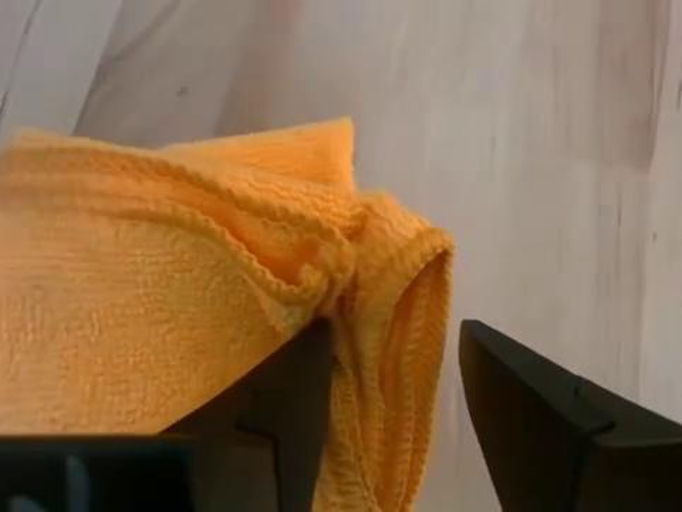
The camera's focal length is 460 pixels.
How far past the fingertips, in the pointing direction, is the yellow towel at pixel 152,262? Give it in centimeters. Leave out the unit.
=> 2.7
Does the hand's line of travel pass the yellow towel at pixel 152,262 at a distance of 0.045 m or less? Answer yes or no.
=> No
